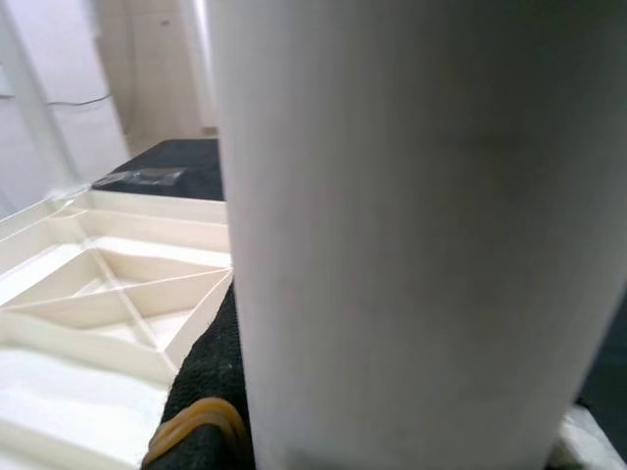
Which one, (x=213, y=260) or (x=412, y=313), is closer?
(x=412, y=313)

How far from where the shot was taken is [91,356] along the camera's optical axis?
0.274 meters

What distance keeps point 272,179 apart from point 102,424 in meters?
0.250

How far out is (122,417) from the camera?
235 mm

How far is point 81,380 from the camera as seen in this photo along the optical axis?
10.21 inches

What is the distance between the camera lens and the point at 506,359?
2.02 inches

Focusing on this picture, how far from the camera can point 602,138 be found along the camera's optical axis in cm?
4.2

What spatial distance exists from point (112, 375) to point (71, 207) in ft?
0.916

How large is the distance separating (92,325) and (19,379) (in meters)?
0.058

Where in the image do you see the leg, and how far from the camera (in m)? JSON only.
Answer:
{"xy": [412, 224], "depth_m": 0.044}

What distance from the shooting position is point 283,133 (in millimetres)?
46

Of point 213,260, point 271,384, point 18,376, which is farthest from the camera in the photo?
point 213,260

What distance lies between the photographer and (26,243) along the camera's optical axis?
423 millimetres

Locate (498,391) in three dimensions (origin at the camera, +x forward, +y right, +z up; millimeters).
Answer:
(54, 25, -22)

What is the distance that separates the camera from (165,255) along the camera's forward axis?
1.291ft

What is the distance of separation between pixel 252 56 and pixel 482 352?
0.151 feet

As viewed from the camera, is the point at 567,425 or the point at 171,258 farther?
the point at 171,258

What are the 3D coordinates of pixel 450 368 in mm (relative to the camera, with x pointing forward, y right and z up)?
(51, 18, -18)
